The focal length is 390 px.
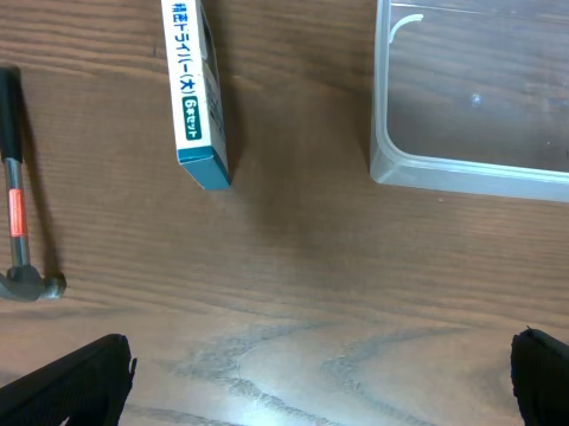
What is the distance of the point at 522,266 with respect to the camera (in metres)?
0.285

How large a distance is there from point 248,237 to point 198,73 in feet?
0.401

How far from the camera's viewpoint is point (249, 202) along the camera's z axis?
304mm

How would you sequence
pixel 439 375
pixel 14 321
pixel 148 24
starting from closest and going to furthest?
pixel 439 375 → pixel 14 321 → pixel 148 24

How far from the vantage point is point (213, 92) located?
0.271 meters

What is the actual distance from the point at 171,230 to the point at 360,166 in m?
0.156

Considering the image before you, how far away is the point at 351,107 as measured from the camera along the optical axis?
313 mm

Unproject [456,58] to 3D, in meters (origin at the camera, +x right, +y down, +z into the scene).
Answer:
(0.147, -0.133, 0.315)

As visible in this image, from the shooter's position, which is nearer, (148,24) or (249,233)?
(249,233)

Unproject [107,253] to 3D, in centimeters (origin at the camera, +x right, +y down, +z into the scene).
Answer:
(-13.3, 3.1, 30.4)

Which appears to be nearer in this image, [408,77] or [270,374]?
[270,374]

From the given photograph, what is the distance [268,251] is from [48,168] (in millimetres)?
184

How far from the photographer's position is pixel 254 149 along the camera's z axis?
0.311 metres

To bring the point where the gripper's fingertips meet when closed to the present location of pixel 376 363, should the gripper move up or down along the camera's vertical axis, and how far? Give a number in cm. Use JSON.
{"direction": "down", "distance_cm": 7.9}

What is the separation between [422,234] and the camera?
29.3 cm

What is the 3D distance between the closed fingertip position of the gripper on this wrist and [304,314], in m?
0.198

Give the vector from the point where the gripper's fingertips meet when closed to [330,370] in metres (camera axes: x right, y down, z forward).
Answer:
(0.025, 0.083, 0.186)

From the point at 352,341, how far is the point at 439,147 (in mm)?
169

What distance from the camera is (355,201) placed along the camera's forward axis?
0.300 meters

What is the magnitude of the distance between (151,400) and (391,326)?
18.3cm

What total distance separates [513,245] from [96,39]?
1.245 ft

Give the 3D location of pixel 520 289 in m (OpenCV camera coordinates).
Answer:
(0.184, 0.060, 0.282)

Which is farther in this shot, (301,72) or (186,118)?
(301,72)

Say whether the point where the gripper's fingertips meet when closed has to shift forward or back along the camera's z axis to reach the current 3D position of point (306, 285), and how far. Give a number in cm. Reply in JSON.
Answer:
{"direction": "forward", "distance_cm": 19.7}

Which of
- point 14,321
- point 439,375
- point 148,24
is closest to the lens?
point 439,375

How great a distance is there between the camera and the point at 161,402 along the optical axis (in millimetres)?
284

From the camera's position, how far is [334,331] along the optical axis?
0.285 meters
